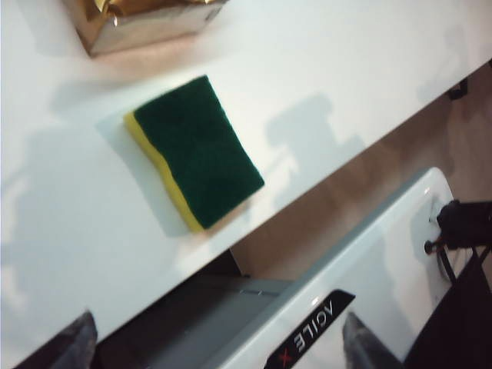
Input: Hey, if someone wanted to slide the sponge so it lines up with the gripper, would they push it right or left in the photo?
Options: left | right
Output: right
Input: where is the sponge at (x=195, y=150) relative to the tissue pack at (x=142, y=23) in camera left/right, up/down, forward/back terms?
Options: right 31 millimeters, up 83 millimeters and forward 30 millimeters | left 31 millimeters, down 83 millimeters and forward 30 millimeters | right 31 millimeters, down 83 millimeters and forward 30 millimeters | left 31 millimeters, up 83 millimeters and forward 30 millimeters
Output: right 31 millimeters, down 83 millimeters and forward 30 millimeters
